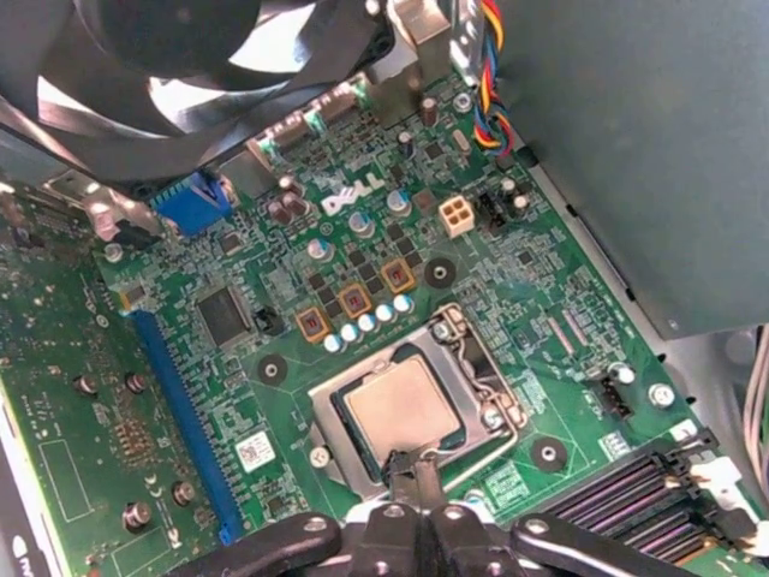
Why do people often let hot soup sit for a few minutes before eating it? They let it cool so that it doesn't burn their mouth.
Find the true width of the cpu seen at (400, 408). Answer in a sentence. I'd put it at 0.032 m.
Which would the camera see as farther away: the fan seen at (179, 59) or the green motherboard seen at (517, 301)? Tell me briefly. The green motherboard, I'd say.
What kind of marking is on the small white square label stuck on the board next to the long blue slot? It has a dark, blocky code pattern like a QR code.
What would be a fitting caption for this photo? A robot gripper reaches toward the processor inside an open desktop computer.
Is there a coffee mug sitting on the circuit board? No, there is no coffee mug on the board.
